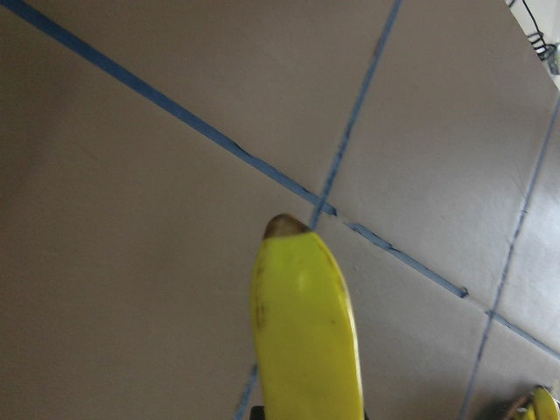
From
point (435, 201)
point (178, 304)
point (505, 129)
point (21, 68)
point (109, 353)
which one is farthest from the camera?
point (505, 129)

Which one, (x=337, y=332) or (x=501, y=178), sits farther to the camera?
(x=501, y=178)

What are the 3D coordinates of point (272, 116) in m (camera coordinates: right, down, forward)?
(-0.008, -0.090, 0.385)

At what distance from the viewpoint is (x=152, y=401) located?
1.143 ft

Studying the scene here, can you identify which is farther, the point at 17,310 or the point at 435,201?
the point at 435,201

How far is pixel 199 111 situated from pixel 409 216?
306 mm

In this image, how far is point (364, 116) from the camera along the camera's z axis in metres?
0.45

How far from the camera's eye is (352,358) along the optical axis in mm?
135

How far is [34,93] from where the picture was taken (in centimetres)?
27.4

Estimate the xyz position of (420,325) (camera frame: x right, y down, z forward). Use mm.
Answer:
(192, 156, 560)

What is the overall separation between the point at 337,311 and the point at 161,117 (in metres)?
0.25

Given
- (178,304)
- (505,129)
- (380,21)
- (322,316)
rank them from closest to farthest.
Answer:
(322,316)
(178,304)
(380,21)
(505,129)

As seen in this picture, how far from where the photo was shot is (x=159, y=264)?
0.34 meters

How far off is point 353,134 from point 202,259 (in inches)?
8.43

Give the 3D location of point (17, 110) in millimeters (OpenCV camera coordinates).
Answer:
(-175, -68, 270)

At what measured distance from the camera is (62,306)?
0.30 m

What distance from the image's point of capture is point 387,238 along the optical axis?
1.640ft

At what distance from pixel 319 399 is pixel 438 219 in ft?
1.56

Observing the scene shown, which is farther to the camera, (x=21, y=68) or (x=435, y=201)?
(x=435, y=201)

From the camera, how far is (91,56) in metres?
0.29

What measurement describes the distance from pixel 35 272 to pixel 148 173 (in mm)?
107

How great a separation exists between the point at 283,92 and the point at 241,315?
0.22 metres

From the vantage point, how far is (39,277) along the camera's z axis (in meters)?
0.29
